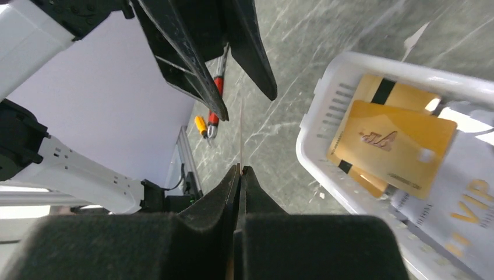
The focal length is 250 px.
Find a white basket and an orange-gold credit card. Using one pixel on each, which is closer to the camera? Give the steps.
White basket: at (458, 87), depth ≈ 13.7 cm
Orange-gold credit card: at (395, 139), depth ≈ 18.8 cm
Depths: 13.7 < 18.8
Closer: white basket
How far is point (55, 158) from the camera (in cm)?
37.4
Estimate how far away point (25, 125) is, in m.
0.352
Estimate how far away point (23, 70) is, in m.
0.263
